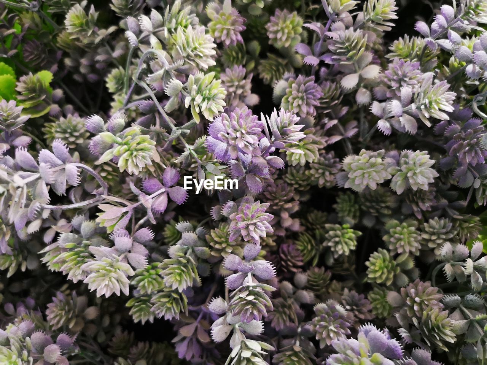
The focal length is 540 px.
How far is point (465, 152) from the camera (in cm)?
45.0
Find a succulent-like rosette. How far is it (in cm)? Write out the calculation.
Position in the image: (234, 134)
Edge pixels: (208, 150), (258, 119)
Apparent size = sqrt((258 - 208)**2 + (150 - 119)**2) = 59 px
True size ~ 4.2 cm
Depth = focal length * true size / apparent size = 540 * 4.2 / 59 = 38.4 cm
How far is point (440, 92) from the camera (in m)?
0.434
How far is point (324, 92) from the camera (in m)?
0.487
